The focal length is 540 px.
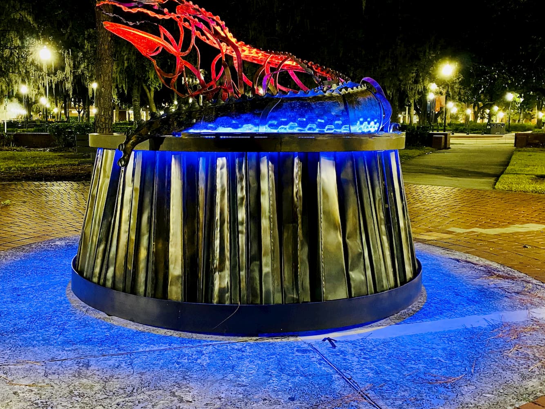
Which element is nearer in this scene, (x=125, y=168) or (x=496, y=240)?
(x=125, y=168)

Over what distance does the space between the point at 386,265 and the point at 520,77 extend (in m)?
31.5

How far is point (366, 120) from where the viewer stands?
416 centimetres

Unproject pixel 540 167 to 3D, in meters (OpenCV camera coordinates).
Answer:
(8.22, -1.16, 17.32)

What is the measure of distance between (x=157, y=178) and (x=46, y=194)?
751cm

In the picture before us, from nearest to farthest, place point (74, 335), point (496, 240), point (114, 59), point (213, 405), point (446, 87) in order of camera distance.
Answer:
1. point (213, 405)
2. point (74, 335)
3. point (496, 240)
4. point (114, 59)
5. point (446, 87)

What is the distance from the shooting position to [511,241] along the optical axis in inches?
262

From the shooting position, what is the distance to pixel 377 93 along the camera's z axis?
4348mm

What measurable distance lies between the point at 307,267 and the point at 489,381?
119cm

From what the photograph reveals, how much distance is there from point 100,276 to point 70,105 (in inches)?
3156

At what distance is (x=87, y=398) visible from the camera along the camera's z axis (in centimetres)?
260

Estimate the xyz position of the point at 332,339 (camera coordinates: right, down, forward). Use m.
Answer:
(0.37, 0.84, 3.43)

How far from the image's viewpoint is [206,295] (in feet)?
11.3

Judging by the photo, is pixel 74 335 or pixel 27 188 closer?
pixel 74 335

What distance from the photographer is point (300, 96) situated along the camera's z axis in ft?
12.4

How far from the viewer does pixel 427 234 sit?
23.4ft

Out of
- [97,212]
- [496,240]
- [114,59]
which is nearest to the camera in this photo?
[97,212]

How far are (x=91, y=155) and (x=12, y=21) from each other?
6637 millimetres

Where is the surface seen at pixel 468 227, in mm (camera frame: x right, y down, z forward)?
(2644, 312, 7567)

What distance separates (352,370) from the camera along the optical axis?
3.00 meters

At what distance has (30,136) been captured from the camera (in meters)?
26.1

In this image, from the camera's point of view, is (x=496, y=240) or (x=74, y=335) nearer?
(x=74, y=335)

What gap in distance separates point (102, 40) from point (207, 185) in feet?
35.9
